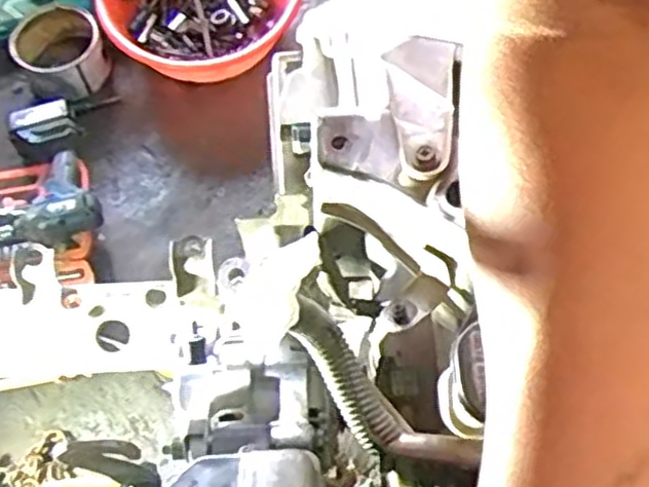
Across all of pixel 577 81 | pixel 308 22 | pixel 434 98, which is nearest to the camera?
pixel 577 81

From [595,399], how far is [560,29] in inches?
5.18

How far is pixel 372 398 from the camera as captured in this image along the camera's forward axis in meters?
0.454

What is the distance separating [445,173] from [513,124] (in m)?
0.133

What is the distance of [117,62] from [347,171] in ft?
3.465

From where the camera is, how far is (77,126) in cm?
136.3

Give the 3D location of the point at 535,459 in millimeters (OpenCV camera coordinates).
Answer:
(79, 81, 299)

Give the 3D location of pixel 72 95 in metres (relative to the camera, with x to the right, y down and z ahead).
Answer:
(-0.436, -0.256, 1.360)

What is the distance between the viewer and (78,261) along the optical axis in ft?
4.064

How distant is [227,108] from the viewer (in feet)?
4.572

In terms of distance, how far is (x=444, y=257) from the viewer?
0.425 metres

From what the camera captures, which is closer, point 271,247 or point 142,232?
point 271,247

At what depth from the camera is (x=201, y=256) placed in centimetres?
91.0

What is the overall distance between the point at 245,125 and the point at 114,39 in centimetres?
28.9

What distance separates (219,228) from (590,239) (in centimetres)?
113.4

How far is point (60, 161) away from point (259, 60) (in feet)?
1.299

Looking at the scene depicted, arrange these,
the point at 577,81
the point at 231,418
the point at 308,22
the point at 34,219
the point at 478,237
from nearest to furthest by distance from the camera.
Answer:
the point at 577,81 < the point at 478,237 < the point at 231,418 < the point at 308,22 < the point at 34,219

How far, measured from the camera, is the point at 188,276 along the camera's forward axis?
923 mm

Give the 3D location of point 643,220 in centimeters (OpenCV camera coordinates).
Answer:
(11.1, -0.8, 27.8)

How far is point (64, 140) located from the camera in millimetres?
1343

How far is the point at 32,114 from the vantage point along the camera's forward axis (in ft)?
4.224

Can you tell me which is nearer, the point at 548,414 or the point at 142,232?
the point at 548,414

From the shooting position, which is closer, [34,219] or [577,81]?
[577,81]
